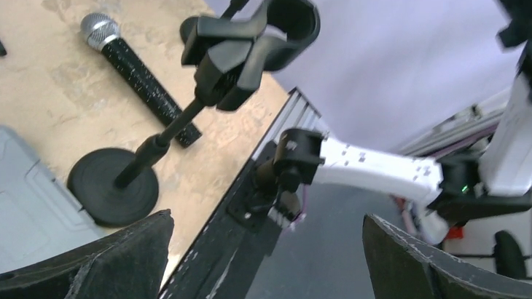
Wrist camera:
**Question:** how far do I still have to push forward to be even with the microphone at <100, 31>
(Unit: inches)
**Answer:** 14.1

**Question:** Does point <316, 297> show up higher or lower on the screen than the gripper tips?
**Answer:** lower

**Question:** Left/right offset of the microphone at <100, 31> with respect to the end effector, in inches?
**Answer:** 9.9 to the left

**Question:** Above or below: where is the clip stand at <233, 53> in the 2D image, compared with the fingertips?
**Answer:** above

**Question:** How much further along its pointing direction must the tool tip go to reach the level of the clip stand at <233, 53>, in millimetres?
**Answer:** 93

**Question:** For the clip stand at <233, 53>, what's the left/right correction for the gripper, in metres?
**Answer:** 0.022 to the left

